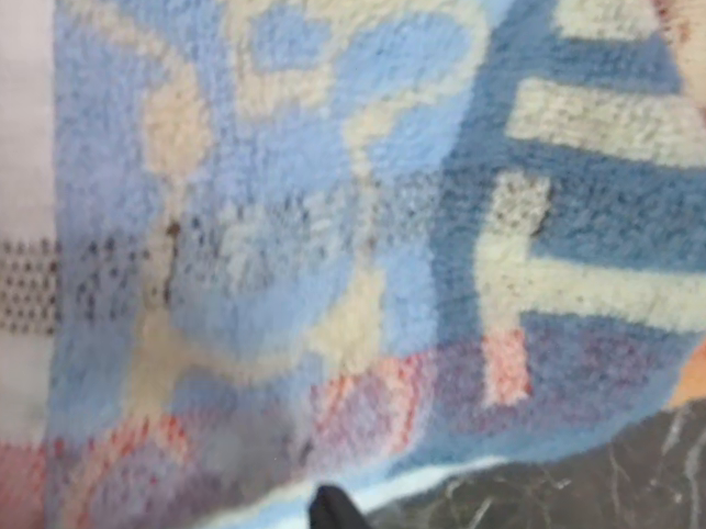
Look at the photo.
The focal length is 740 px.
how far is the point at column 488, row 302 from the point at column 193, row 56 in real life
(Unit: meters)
0.064 meters.
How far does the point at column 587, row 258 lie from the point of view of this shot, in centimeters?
13.0 centimeters.
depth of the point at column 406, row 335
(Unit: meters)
0.114 meters.
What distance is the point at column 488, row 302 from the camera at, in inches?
4.9 inches.
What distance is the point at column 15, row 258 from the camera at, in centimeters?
7.3 centimeters.
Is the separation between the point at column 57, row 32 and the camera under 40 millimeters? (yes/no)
No.
